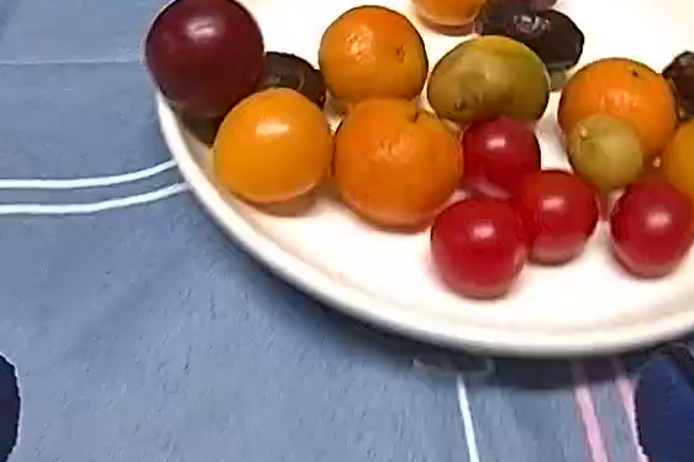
1. Compared to 1 centimeter, is the tomato at [476, 237] wider?
1: Yes
2: No
1
